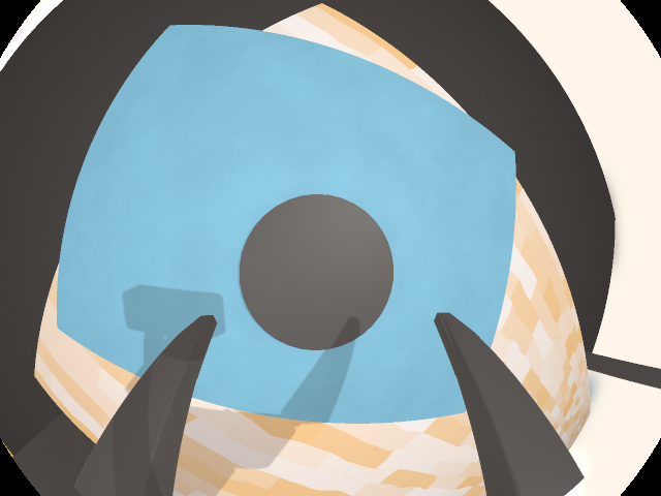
Estimate the left/right move needed to align the gripper with the coaster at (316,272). [mm]
In the left-right direction, the coaster is displaced from the claw by 5 mm to the left.

Estimate the left/right move needed to align the gripper with the point at (255,68). [mm]
In the left-right direction, the point at (255,68) is displaced from the claw by 54 mm to the left.

Estimate the left/right move needed to align the gripper with the point at (181,66). [mm]
In the left-right direction, the point at (181,66) is displaced from the claw by 119 mm to the left.

